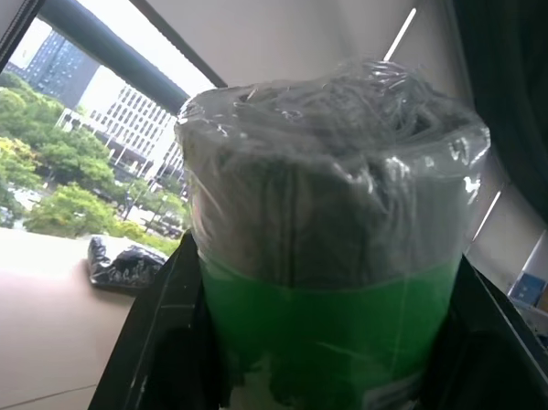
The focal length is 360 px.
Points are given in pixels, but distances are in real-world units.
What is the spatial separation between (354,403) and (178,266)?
1.52 inches

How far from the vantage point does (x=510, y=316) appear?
0.202 ft

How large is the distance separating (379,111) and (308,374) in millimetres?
48

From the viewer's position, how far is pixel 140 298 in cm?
6.6

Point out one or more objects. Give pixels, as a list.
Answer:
- tube (331,256)

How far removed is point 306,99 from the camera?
71 mm

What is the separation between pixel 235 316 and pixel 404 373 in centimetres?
3.0

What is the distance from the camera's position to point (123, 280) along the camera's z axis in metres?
0.640

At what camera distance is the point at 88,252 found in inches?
30.20

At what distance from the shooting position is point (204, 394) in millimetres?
64

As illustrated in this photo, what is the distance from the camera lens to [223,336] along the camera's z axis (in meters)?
0.061

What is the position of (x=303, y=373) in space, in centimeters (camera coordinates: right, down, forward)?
(0.5, 2.7, 5.7)

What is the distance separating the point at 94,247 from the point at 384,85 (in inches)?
30.76

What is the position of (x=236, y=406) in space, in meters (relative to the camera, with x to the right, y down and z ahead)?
(-0.007, 0.037, 0.066)

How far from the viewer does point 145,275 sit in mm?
663
